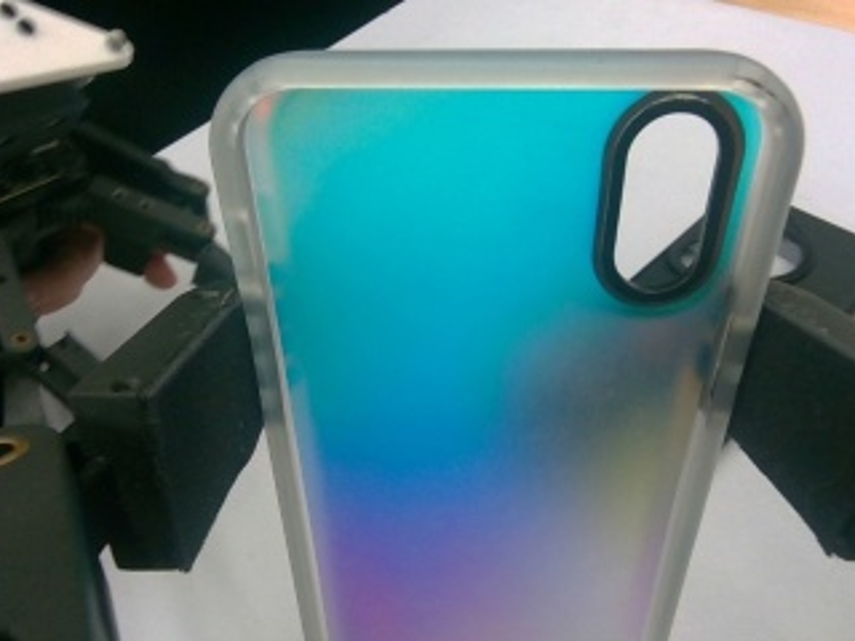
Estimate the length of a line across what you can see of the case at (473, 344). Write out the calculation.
Physical size ≈ 7.0 cm
Edges: (252, 344), (749, 344)
Size in the image = 749 − 252 = 497 px
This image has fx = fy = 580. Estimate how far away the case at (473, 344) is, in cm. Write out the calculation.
Depth = focal length × physical size / size in the image = 580 × 7.0 / 497 = 8.2 cm
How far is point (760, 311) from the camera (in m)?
0.081
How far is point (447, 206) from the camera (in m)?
0.074
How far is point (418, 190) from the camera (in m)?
0.074
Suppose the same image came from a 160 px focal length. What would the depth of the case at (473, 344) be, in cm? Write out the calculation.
Depth = focal length × physical size / size in the image = 160 × 7.0 / 497 = 2.3 cm
